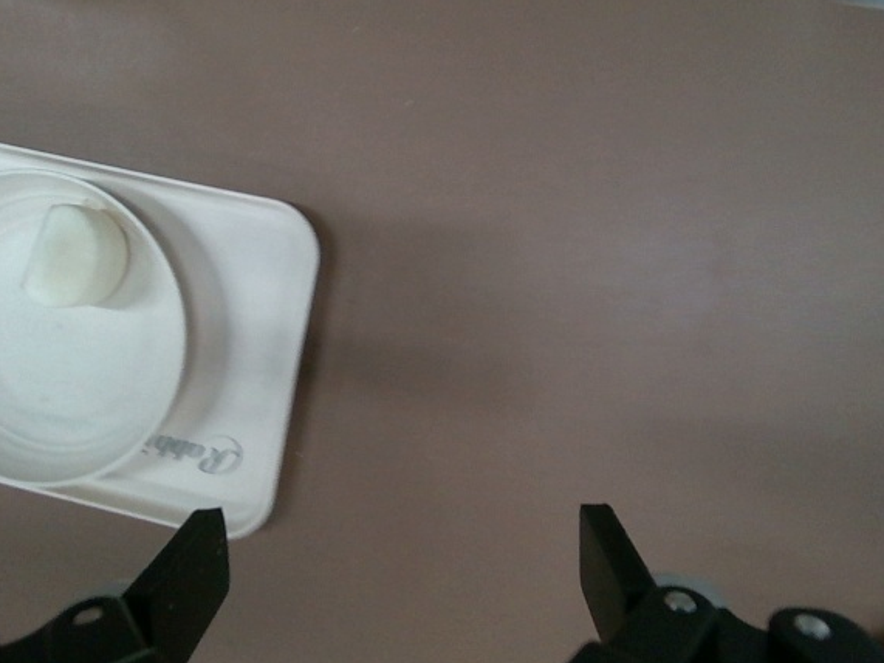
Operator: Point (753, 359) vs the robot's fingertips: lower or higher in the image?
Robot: higher
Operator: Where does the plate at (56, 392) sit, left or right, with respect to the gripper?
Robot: left
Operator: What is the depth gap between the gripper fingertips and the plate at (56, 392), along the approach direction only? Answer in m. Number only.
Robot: 0.233
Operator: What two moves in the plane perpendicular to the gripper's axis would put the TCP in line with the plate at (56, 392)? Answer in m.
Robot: 0.245 to the left, 0.030 down
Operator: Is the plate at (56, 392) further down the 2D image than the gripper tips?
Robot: no
